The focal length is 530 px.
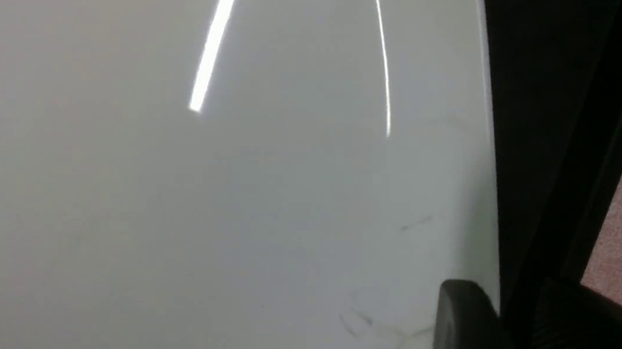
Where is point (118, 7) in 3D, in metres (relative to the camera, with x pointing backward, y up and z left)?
(-0.147, 0.046, 0.053)

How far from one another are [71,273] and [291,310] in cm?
6.7

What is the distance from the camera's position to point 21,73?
15.2 cm

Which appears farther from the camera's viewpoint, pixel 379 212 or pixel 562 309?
pixel 379 212

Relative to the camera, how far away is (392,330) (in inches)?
5.82

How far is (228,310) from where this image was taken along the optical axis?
0.514 ft

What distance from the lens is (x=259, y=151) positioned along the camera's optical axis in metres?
0.152

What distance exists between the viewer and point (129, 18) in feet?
0.485

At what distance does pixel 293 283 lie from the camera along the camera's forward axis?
6.02 inches

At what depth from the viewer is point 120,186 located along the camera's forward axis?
0.156 m

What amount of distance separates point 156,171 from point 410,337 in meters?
0.087

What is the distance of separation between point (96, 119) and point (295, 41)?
0.203 feet

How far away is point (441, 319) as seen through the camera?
0.379 feet

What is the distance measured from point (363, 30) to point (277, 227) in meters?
0.060

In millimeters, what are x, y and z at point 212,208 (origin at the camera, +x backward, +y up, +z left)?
(-154, -10, 29)

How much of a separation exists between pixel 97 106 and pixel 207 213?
0.044 metres

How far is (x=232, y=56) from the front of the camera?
14.9 cm

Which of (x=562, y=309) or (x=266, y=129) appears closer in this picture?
(x=562, y=309)

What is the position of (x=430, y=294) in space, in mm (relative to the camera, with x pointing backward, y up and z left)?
(-144, -33, -33)

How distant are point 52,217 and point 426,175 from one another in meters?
0.110

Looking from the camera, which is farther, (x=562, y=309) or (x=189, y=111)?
(x=189, y=111)
